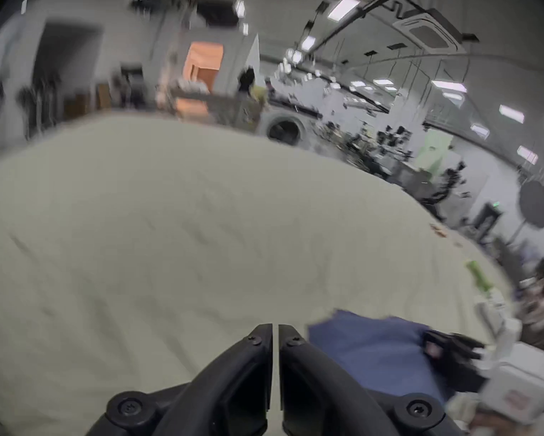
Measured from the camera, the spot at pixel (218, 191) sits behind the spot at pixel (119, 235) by 7 in.
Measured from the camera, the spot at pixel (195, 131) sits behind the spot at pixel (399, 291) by 18 in.
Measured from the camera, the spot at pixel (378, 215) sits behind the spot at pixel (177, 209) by 11 in.
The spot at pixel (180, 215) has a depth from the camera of 11 in.
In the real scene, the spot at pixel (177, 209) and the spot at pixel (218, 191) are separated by 4 in, point to point.
